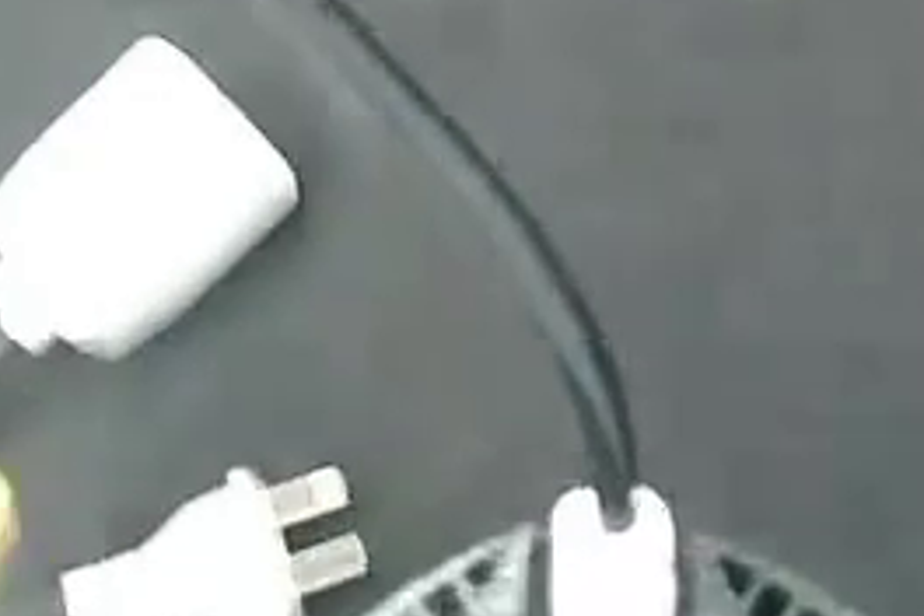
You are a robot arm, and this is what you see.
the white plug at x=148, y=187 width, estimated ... 1.6 inches
